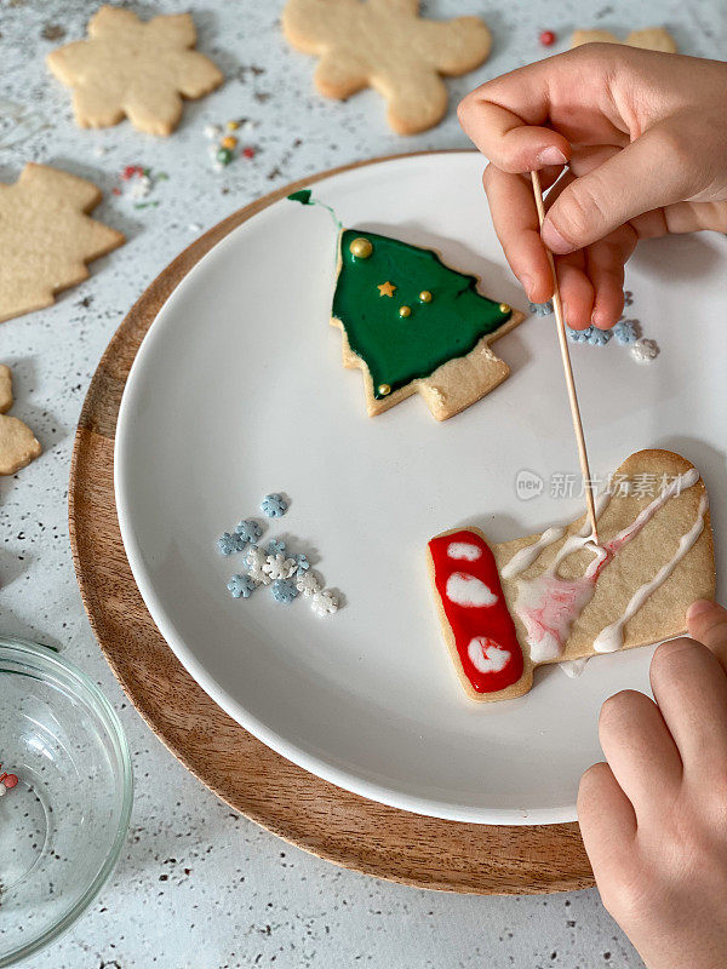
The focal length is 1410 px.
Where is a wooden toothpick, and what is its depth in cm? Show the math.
Location: (567, 368)
Edges: (534, 172), (596, 543)
Apparent size = sqrt((596 - 534)**2 + (543 - 172)**2) = 376 px
Physical size ~ 14.0 cm
Depth = focal length * physical size / apparent size = 1410 * 14.0 / 376 = 52.5 cm
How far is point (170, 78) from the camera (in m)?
0.652
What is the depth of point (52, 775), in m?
0.518
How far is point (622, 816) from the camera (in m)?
0.458
